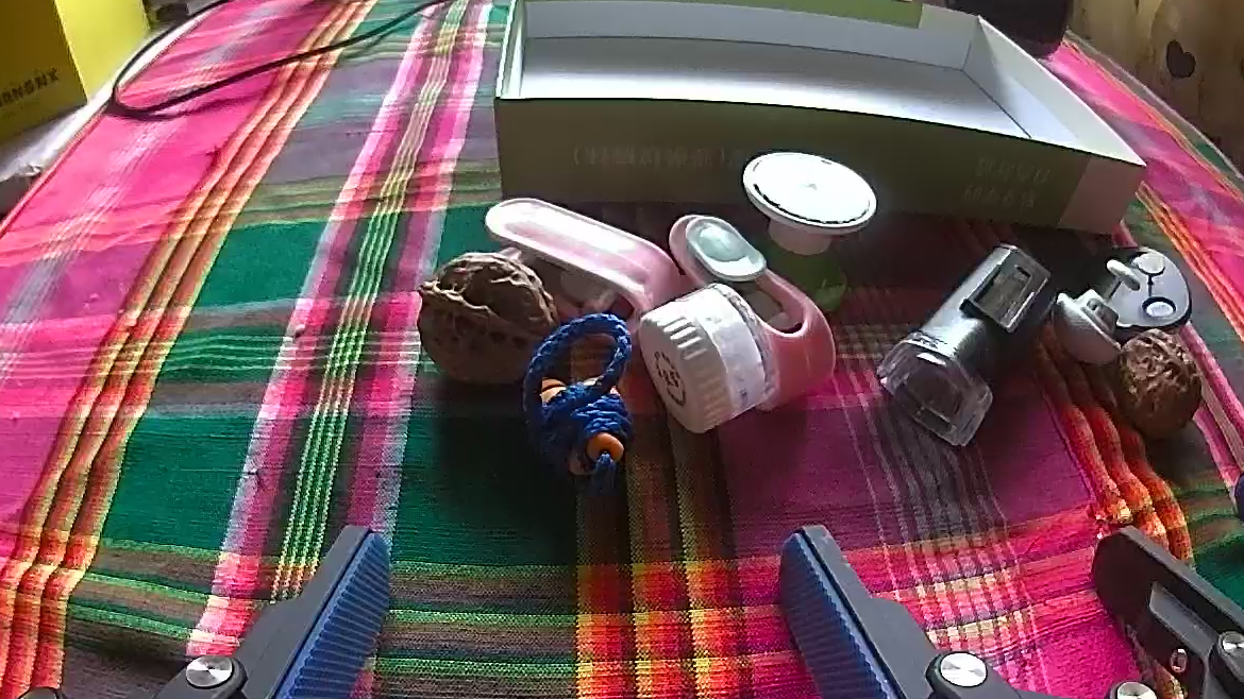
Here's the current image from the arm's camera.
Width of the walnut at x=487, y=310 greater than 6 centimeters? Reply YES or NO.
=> NO
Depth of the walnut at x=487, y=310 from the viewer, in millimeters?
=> 134 millimeters
